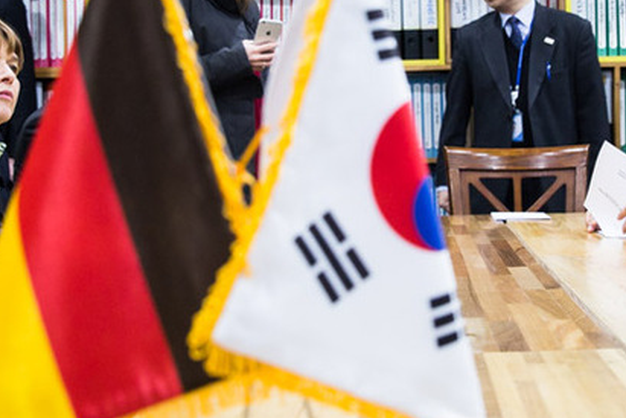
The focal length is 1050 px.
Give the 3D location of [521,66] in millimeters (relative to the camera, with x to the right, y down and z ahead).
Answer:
(779, -531, 3849)

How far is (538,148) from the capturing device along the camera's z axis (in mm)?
3507

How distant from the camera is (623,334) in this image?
1.42 m

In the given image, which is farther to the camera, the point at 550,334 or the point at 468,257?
the point at 468,257

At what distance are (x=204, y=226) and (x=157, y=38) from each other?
15 centimetres

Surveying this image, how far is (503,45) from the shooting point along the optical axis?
12.6 feet

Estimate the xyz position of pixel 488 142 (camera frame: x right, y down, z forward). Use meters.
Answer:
(0.65, -0.25, 3.88)

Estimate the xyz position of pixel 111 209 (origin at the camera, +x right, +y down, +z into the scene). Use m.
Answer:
(-0.15, 0.00, 0.80)

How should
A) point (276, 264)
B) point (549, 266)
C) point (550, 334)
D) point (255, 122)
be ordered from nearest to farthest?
point (276, 264)
point (550, 334)
point (549, 266)
point (255, 122)

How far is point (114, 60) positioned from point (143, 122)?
0.18 ft

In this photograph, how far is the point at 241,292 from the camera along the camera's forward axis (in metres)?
0.76

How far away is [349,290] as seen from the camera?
77cm

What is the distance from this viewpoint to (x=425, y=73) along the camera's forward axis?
4399mm

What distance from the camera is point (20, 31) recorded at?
14.2ft

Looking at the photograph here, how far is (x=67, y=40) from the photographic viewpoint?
4.42 metres

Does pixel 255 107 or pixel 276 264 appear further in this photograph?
pixel 255 107

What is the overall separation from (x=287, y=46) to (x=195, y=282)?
200mm

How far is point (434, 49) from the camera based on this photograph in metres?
4.32

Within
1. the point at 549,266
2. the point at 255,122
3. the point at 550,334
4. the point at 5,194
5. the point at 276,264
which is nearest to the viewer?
the point at 276,264

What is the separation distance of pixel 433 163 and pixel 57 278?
3692mm

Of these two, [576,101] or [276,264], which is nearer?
[276,264]

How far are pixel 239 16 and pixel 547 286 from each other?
2.18 metres

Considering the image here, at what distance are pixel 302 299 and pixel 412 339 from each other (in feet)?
0.28
